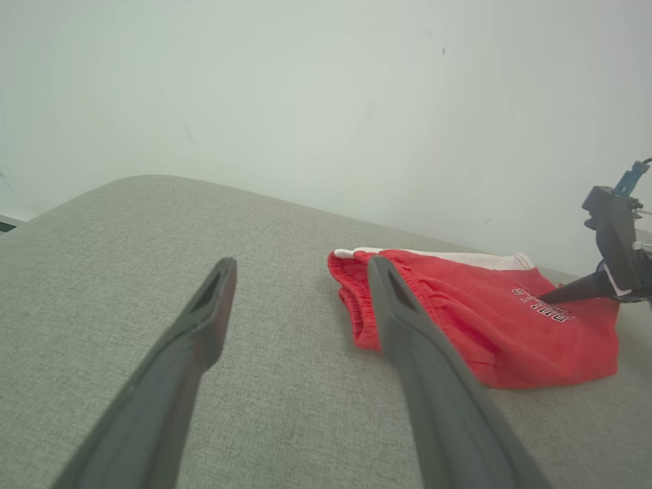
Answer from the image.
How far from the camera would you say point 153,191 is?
431mm
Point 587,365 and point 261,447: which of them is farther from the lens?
point 587,365
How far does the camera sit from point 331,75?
549mm
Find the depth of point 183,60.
550mm
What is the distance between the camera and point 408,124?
574mm
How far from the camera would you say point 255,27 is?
523mm
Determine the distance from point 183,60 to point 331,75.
255mm
